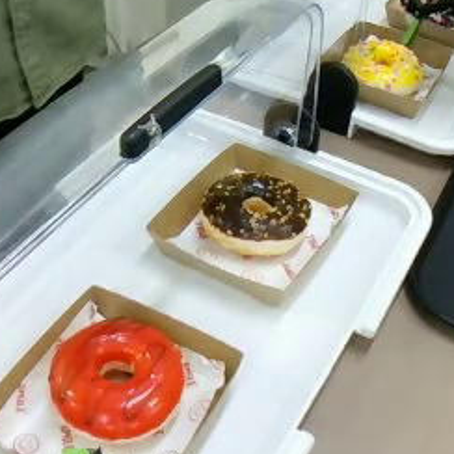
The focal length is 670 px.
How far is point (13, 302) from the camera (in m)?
0.52
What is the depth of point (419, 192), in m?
0.65
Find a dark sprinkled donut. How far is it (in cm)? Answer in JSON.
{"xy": [246, 203], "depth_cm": 57.4}
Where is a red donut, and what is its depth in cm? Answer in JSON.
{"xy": [114, 406], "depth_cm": 41.9}
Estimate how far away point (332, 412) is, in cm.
47.0
